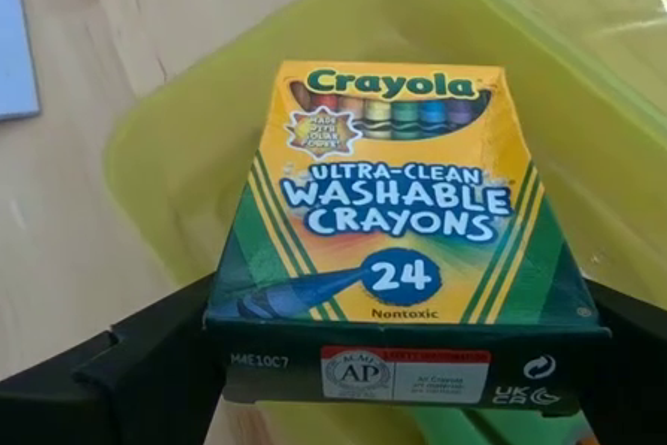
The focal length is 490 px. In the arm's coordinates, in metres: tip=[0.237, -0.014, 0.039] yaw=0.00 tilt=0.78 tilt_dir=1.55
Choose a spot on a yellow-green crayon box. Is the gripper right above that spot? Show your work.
Yellow-green crayon box: pixel (391, 217)
Where the gripper would land: (398, 289)
Error right in the picture ≈ -0.004 m
Error up in the picture ≈ 0.008 m
Picture right, in the arm's axes = (cos(yaw), sin(yaw)) = (cos(0.00), sin(0.00)) = (1.000, 0.000)
Picture up, in the arm's axes = (-sin(yaw), cos(yaw)) = (0.000, 1.000)
Move = error right * picture right + error up * picture up = -0.004 * (1.000, 0.000) + 0.008 * (0.000, 1.000) = (-0.004, 0.008) m
Goal = tip + move = (0.237, -0.014) + (-0.004, 0.008) = (0.233, -0.006) m
Distance to move = sqrt((-0.004)^2 + 0.008^2) = 0.009 m
Lined up (within 0.02 m)? 0.009 < 0.02, so yes
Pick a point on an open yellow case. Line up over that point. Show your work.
Open yellow case: pixel (176, 142)
Where the gripper would land: (398, 289)
Error right in the picture ≈ -0.077 m
Error up in the picture ≈ 0.070 m
Picture right, in the arm's axes = (cos(yaw), sin(yaw)) = (cos(0.00), sin(0.00)) = (1.000, 0.000)
Picture up, in the arm's axes = (-sin(yaw), cos(yaw)) = (0.000, 1.000)
Move = error right * picture right + error up * picture up = -0.077 * (1.000, 0.000) + 0.070 * (0.000, 1.000) = (-0.077, 0.070) m
Goal = tip + move = (0.237, -0.014) + (-0.077, 0.070) = (0.160, 0.056) m
Distance to move = sqrt((-0.077)^2 + 0.070^2) = 0.104 m
Already lined up (within 0.02 m)? 0.104 >= 0.02, so no
